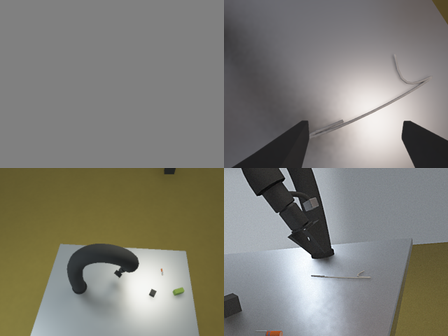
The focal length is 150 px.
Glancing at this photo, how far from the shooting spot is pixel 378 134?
177 millimetres

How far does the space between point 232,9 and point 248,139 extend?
0.476 ft

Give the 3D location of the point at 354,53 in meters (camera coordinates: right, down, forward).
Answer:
(0.024, -0.038, 0.187)

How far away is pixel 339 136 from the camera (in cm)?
17.2

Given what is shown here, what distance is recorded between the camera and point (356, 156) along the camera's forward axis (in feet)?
0.56

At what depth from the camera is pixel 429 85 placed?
0.19 m

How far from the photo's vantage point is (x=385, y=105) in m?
0.18

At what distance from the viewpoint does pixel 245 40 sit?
0.574ft

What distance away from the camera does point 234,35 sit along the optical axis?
17.4 cm

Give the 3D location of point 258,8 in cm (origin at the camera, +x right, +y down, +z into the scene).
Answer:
(-9.0, -8.7, 18.1)

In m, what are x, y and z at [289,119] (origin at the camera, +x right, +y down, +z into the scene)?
(-0.051, 0.038, 0.169)

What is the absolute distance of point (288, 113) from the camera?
6.67 inches

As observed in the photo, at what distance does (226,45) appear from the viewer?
172mm

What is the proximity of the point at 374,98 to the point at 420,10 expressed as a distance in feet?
0.47

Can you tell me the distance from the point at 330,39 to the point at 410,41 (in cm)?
10.8

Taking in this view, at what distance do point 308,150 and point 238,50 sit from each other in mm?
133

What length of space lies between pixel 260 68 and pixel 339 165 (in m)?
0.14
